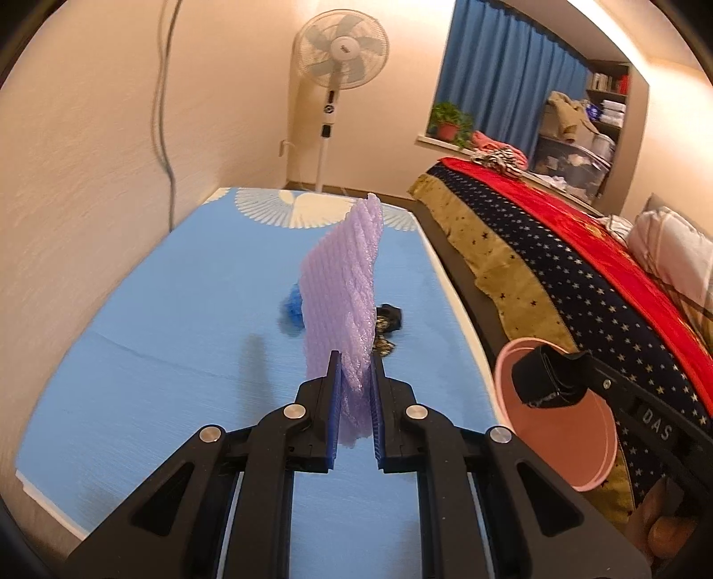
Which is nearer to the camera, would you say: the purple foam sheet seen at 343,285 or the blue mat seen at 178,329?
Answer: The purple foam sheet.
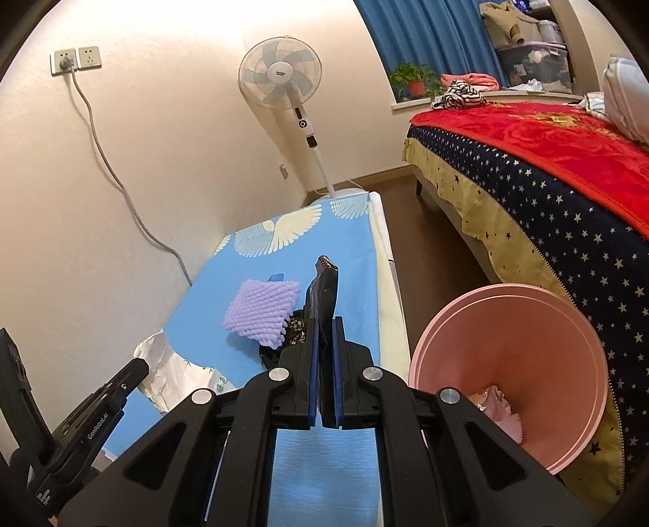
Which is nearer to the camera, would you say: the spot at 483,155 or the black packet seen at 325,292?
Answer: The black packet seen at 325,292.
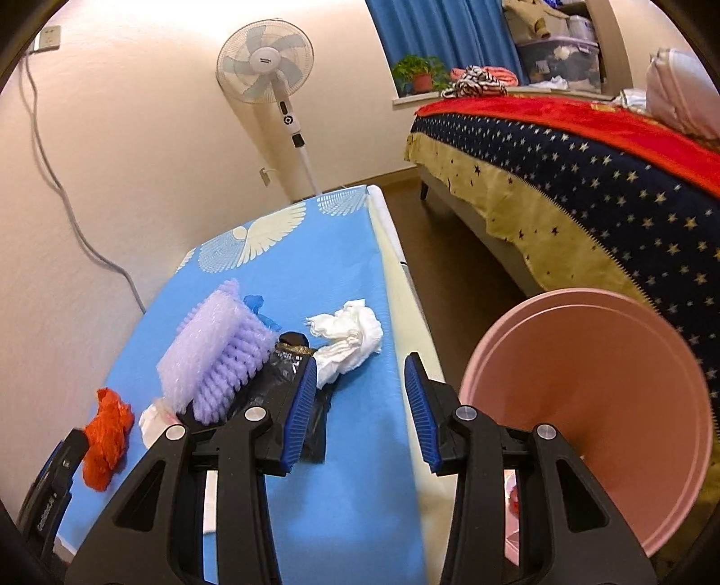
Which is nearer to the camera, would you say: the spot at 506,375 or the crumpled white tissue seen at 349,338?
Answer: The crumpled white tissue seen at 349,338.
